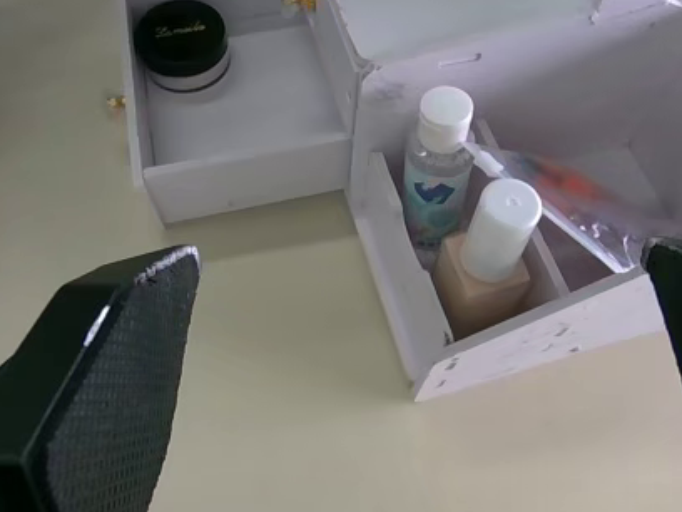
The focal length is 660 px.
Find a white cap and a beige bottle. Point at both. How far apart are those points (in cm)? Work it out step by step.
White cap: pixel (507, 215), depth: about 24.8 cm
Beige bottle: pixel (482, 276), depth: about 27.8 cm
Difference across the image: about 2.7 cm
Depth difference = 27.8 - 24.8 = 3.0 cm
Straight-line distance = sqrt(difference across the image^2 + depth difference^2) = sqrt(2.7^2 + 3.0^2) = 4.0 cm
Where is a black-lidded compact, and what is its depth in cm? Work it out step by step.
Location: (181, 39)
Edges: (174, 0), (189, 91)
Apparent size = sqrt((189 - 174)^2 + (91 - 0)^2) = 92 px
Real size: about 5.6 cm
Distance from the camera = focal length * real size / apparent size = 660 * 5.6 / 92 = 40.2 cm
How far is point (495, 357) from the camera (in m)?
0.294
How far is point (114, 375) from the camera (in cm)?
6.8
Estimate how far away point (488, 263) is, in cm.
27.0
